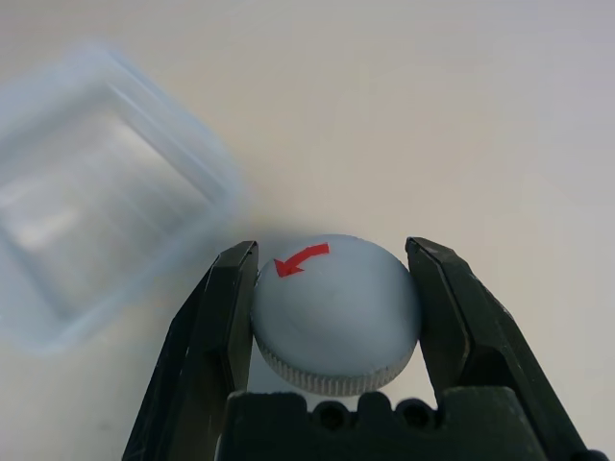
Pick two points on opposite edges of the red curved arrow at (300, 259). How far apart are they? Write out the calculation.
Real span: about 1.7 cm
Opposite edges: (277, 269), (329, 249)
Apparent span = sqrt((329 - 277)^2 + (269 - 249)^2) = 56 px
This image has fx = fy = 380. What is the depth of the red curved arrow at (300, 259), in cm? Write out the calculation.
Distance from the camera = focal length * real span / apparent span = 380 * 1.7 / 56 = 11.5 cm
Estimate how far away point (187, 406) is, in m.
0.069
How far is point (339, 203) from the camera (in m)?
0.200
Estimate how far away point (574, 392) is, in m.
0.158
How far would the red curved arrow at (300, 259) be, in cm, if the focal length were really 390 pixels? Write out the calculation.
Distance from the camera = focal length * real span / apparent span = 390 * 1.7 / 56 = 11.8 cm
